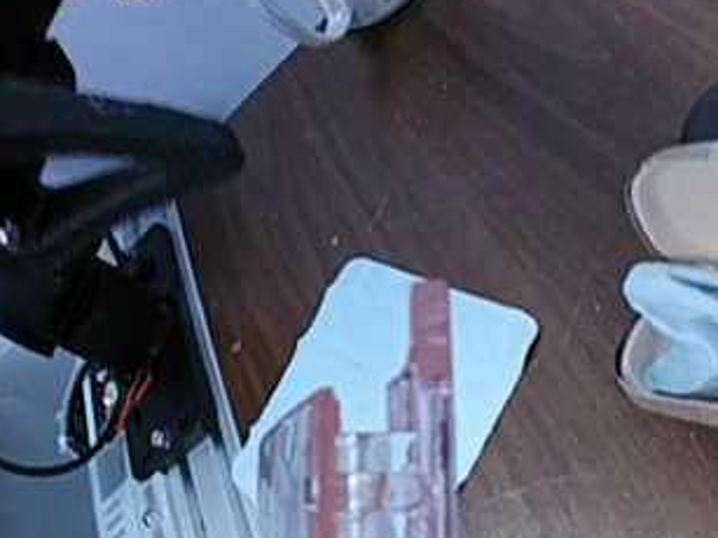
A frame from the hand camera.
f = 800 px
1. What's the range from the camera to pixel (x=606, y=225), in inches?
Approximately 13.0 inches.
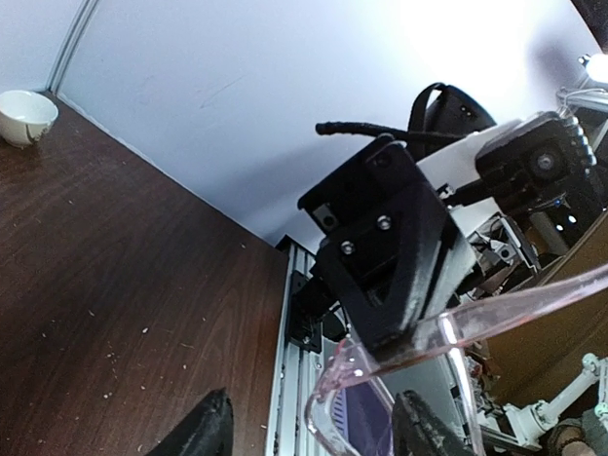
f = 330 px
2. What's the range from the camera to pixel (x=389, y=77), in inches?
Approximately 24.6 inches.
